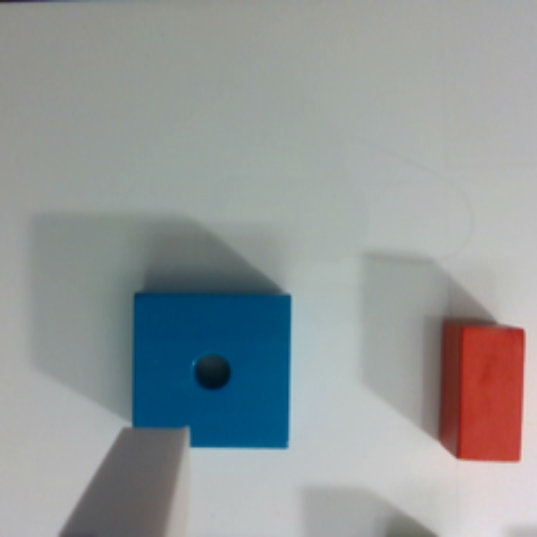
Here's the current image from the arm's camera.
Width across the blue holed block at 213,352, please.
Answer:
2.7 inches.
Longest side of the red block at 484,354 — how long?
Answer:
2.4 inches.
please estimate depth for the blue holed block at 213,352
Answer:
12.0 inches.
